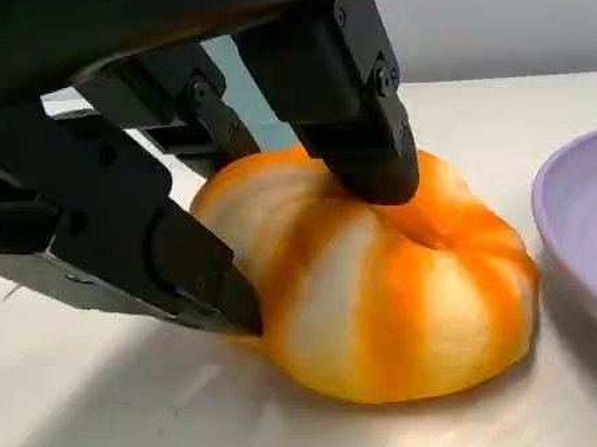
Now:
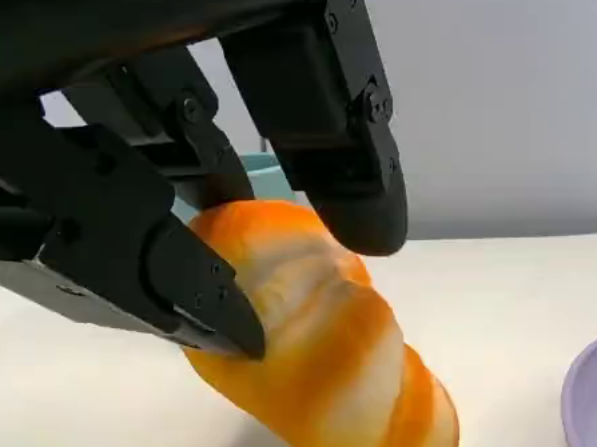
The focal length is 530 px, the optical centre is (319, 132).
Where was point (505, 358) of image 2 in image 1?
[529, 157]
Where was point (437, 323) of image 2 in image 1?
[466, 135]
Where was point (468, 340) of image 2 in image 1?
[494, 146]
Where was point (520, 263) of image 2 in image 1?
[564, 90]
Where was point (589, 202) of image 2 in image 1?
out of view
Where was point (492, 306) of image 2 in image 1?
[526, 121]
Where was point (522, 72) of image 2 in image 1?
out of view
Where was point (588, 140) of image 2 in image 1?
out of view
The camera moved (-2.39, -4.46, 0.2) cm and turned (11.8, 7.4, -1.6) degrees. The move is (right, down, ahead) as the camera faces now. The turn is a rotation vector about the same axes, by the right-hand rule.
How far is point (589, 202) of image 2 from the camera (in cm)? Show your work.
Match in image 1: out of view, so can't triangulate
Depth by eye ≈ 46.7 cm
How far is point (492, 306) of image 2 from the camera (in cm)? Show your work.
Match in image 1: (526, 121)
Lens distortion: small
Without the rotation = (526, 121) rotated by (-11.8, -7.4, 1.6) degrees = (452, 234)
Shift in y = 234 - 306 = -72 px
Pixels from centre = 234 - 132 = 102 px
Depth = (focal length × move down - pixels from centre × move ahead) / shift = (530 × (-4.46) - 102 × 0.2) / (-72) = (-2363.8 - 20.4) / (-72) = -2384.2 / (-72) = 33.1 cm
